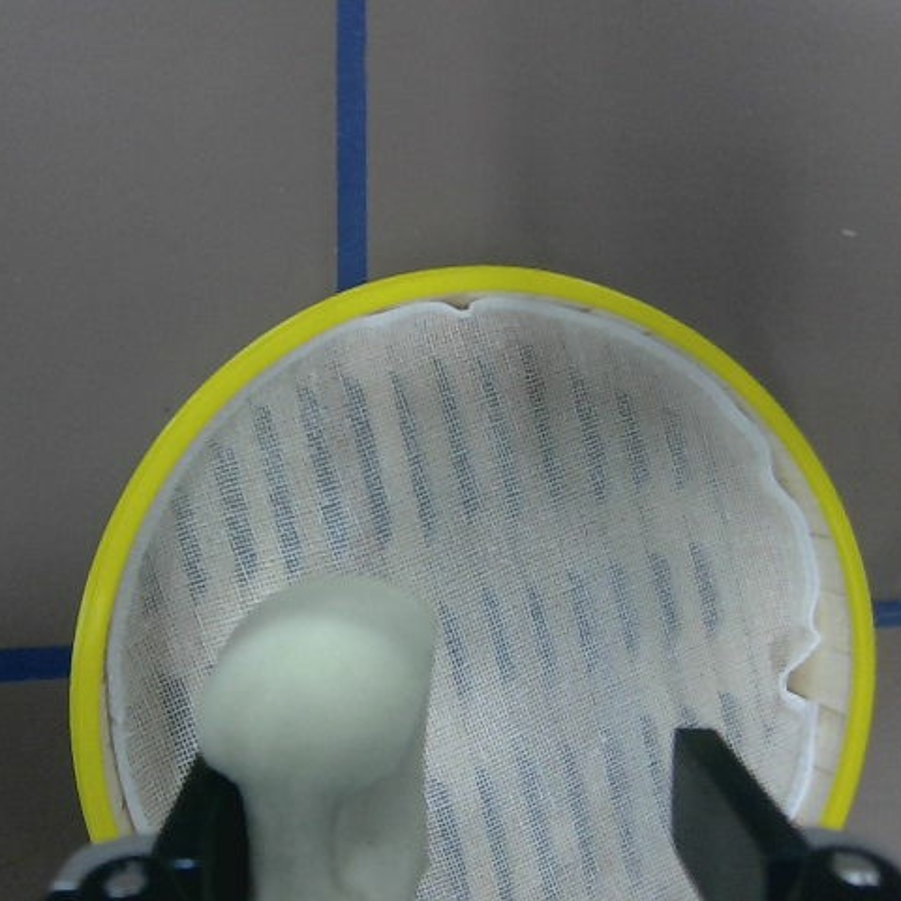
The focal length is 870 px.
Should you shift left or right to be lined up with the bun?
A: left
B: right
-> A
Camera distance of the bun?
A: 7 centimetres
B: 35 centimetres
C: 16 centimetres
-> C
